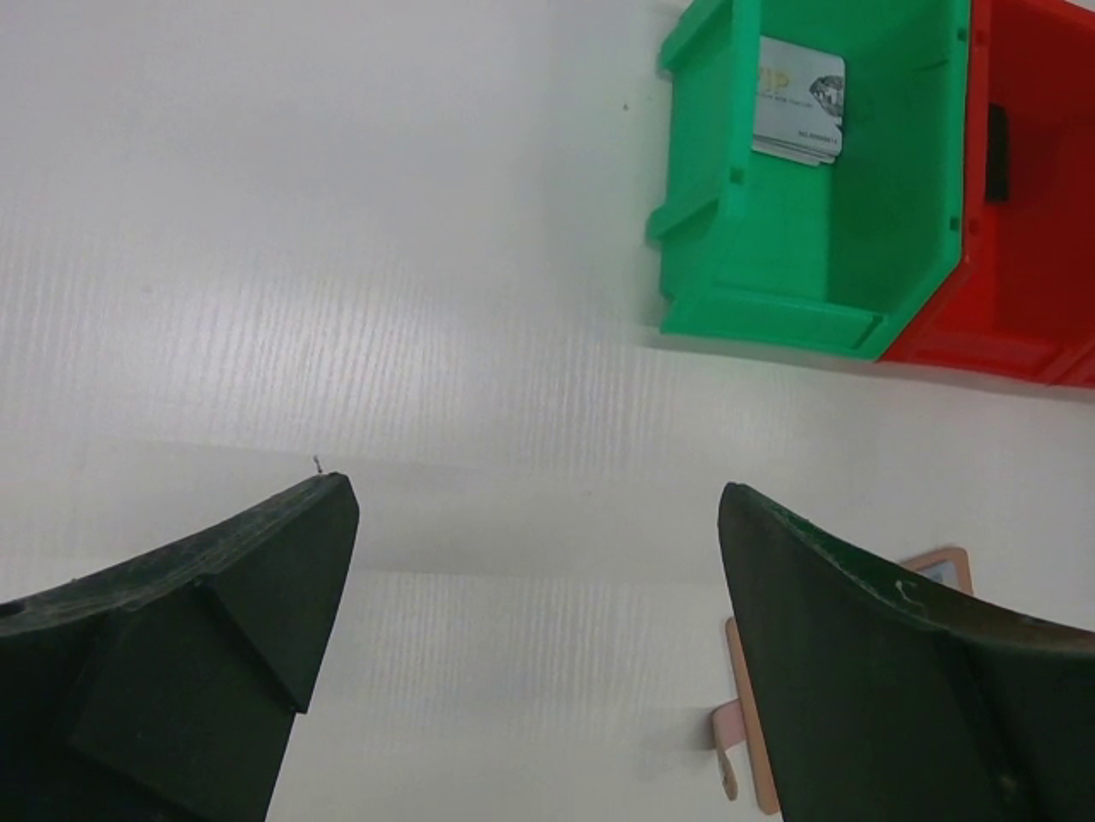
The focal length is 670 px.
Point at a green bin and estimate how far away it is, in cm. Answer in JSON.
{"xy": [784, 252], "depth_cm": 35.9}
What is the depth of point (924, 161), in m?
0.310
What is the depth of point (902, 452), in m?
0.379
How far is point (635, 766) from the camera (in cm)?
32.7
